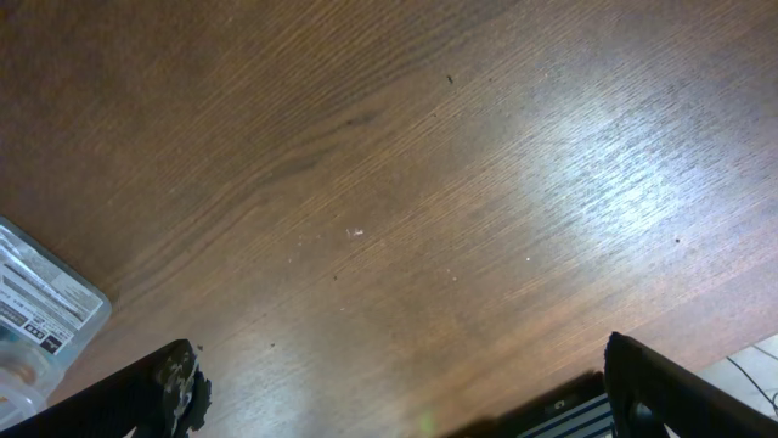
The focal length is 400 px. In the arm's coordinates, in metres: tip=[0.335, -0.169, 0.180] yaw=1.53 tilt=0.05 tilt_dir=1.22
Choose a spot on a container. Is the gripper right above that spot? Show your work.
Container: at (55, 308)
Where the gripper would land: (374, 149)
Error right in the picture ≈ -0.221 m
Error up in the picture ≈ -0.100 m
Picture right, in the arm's axes = (cos(yaw), sin(yaw)) = (cos(1.53), sin(1.53)) = (0.041, 0.999)
Picture up, in the arm's axes = (-sin(yaw), cos(yaw)) = (-0.999, 0.041)
Move = error right × picture right + error up × picture up = -0.221 × (0.041, 0.999) + (-0.100) × (-0.999, 0.041) = (0.091, -0.225) m
New position = tip + move = (0.335, -0.169) + (0.091, -0.225) = (0.426, -0.394) m
Length of the move = √(0.091² + (-0.225)²) = 0.243 m
Lined up (within 0.02 m)? 0.243 ≥ 0.02, so no
